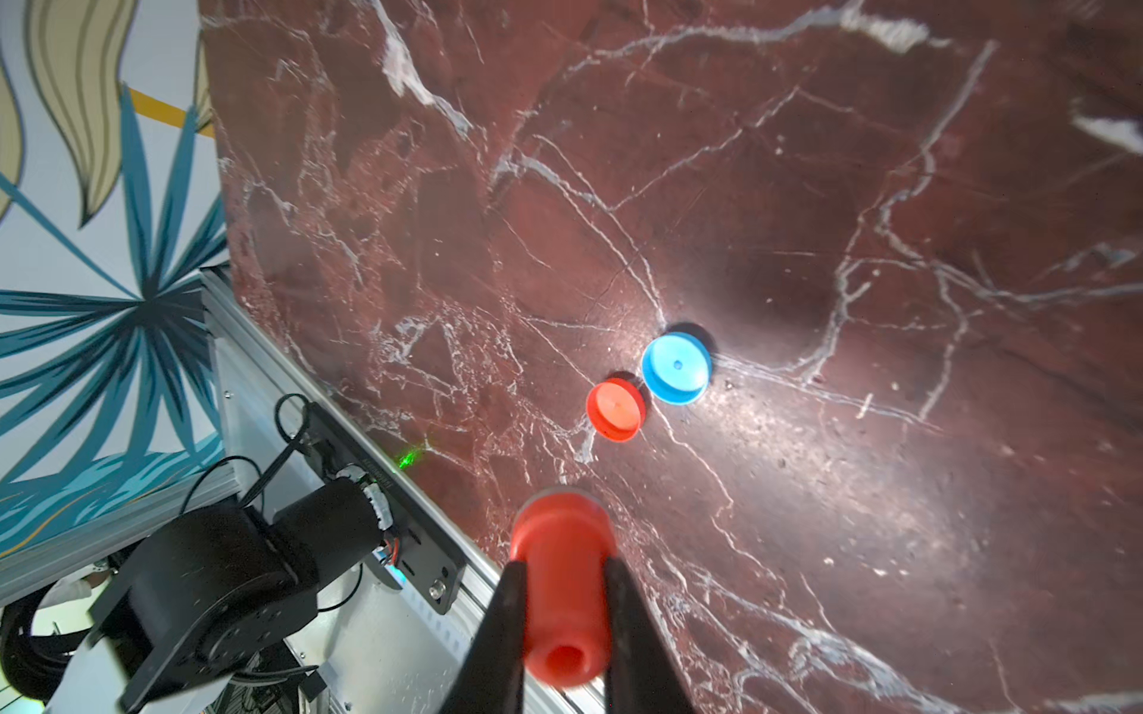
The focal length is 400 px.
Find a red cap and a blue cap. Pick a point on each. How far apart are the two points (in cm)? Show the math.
Red cap: pixel (616, 410), depth ≈ 18.3 cm
Blue cap: pixel (675, 367), depth ≈ 16.2 cm
Difference in the image plane ≈ 2.9 cm
Depth difference = 18.3 - 16.2 = 2.1 cm
Straight-line distance = √(difference in the image plane² + depth difference²) = √(2.9² + 2.1²) = 3.6 cm
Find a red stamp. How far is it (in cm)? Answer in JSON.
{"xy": [560, 587], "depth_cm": 7.8}
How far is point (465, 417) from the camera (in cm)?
25.1
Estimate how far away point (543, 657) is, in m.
0.073
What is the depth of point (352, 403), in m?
0.328
